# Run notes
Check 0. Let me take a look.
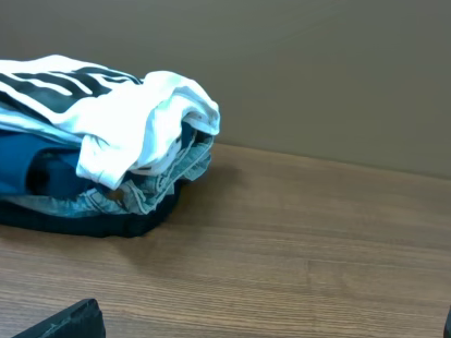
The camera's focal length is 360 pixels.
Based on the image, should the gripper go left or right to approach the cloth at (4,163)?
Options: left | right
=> left
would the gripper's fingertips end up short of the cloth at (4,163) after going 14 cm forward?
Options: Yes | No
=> Yes
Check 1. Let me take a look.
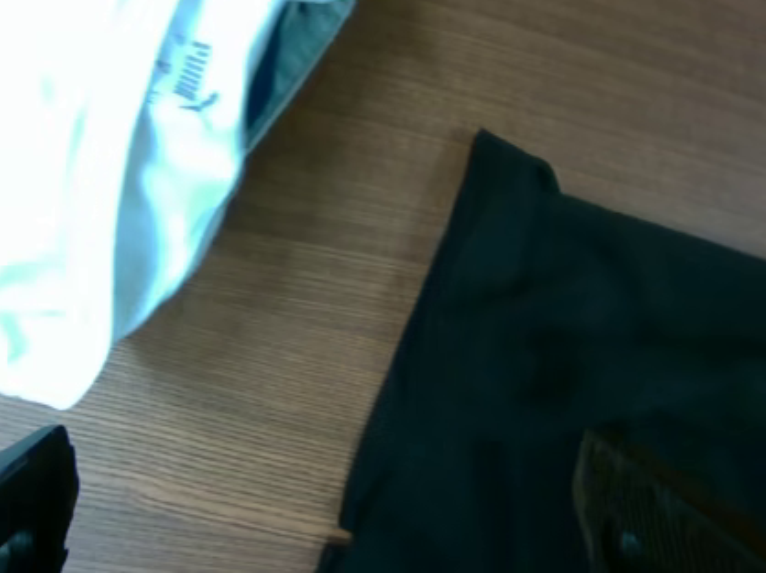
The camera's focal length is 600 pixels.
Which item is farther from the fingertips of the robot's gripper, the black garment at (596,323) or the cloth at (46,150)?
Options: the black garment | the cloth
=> the black garment
